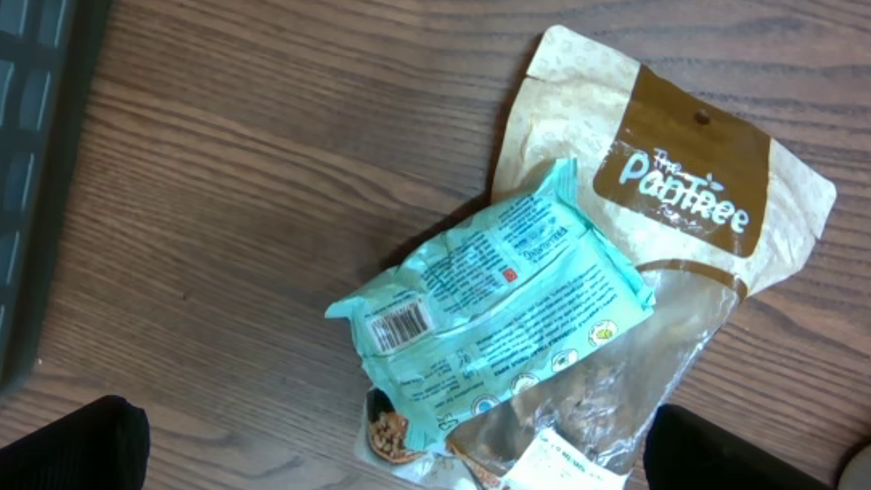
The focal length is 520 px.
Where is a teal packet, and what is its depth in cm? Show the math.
Position in the image: (511, 296)
Opposite edges: (372, 379), (604, 238)
Span in the image = √((604 - 372)² + (379 - 238)²) = 271 px
Physical span ≈ 11.5 cm
Distance = focal length · physical span / span in the image = 520 · 11.5 / 271 = 22.1 cm
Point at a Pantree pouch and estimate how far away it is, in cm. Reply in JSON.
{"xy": [701, 196], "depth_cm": 21.0}
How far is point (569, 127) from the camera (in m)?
0.22
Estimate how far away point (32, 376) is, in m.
0.30
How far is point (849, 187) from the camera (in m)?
0.24
